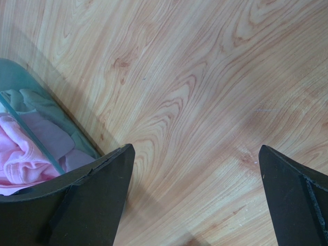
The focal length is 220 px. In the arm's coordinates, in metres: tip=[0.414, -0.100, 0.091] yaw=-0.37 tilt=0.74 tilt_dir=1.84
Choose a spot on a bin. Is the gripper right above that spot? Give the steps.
Bin: at (4, 96)
Where the gripper would land: (237, 121)
Gap right in the image ≈ -0.261 m
Gap up in the image ≈ 0.014 m
Image right, in the arm's axes = (cos(yaw), sin(yaw)) = (cos(-0.37), sin(-0.37)) = (0.932, -0.362)
Image up, in the arm's axes = (-sin(yaw), cos(yaw)) = (0.362, 0.932)
Move = gap right · image right + gap up · image up = -0.261 · (0.932, -0.362) + 0.014 · (0.362, 0.932) = (-0.238, 0.108) m
Goal = tip + move = (0.414, -0.100) + (-0.238, 0.108) = (0.176, 0.008) m
Distance to move = √((-0.238)² + 0.108²) = 0.261 m
Lined up (within 0.02 m)? 0.261 ≥ 0.02, so no
